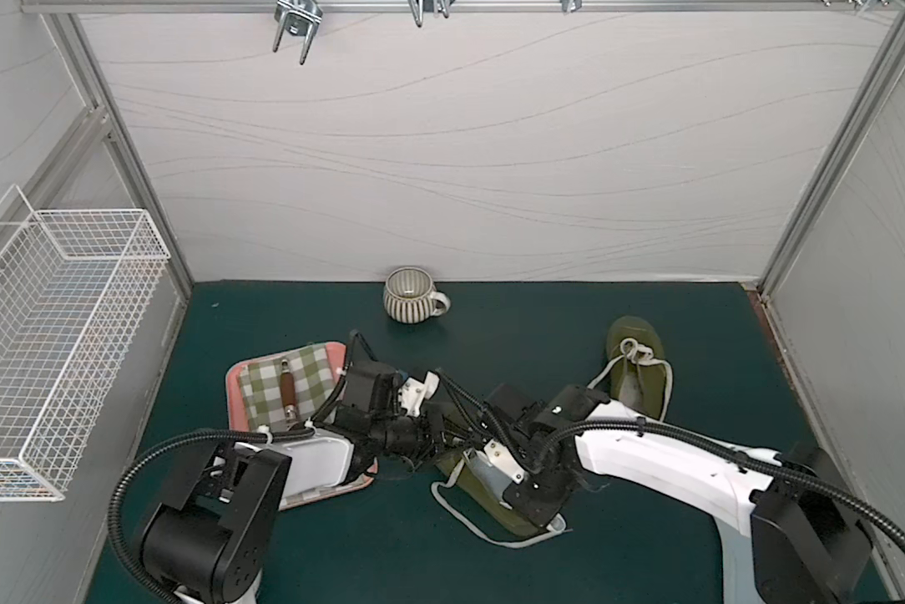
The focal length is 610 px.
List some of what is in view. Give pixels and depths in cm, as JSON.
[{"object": "brown handled spatula", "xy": [286, 383], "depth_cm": 106.2}, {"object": "white wire basket", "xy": [61, 298], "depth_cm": 77.5}, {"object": "ribbed ceramic mug", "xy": [410, 295], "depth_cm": 113.4}]
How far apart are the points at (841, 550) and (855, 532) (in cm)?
2.2
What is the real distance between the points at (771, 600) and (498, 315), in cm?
72.2
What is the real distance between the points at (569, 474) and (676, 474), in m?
0.134
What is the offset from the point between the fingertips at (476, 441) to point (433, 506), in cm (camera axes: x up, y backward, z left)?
-10.4, -2.7, 6.4
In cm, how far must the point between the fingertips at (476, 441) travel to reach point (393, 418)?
14.1
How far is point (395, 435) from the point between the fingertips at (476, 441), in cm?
14.1
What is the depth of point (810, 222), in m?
1.118
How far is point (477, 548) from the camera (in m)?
0.902
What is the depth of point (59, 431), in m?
0.598
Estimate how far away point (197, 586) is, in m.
0.491
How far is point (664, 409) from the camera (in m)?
1.048
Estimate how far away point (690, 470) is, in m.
0.529
